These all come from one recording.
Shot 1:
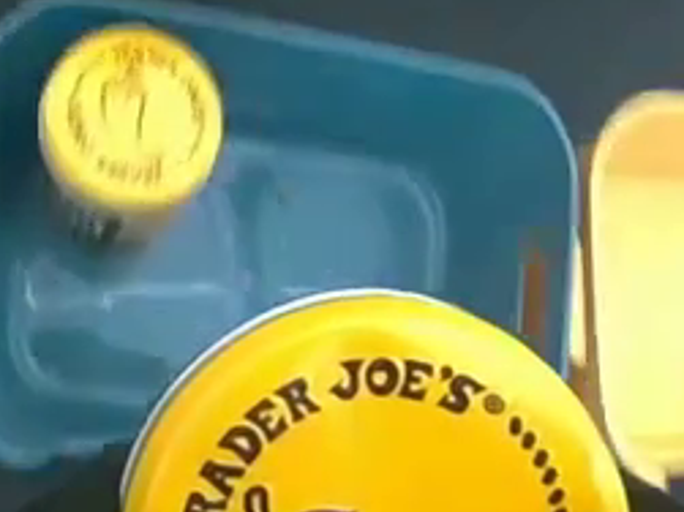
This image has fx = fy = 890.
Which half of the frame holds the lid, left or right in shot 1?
left
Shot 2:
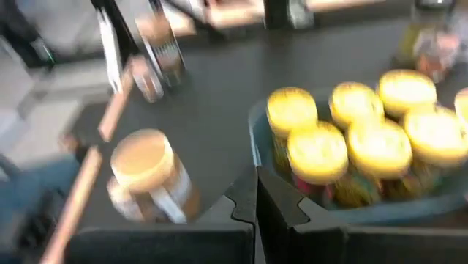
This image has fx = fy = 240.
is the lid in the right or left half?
right
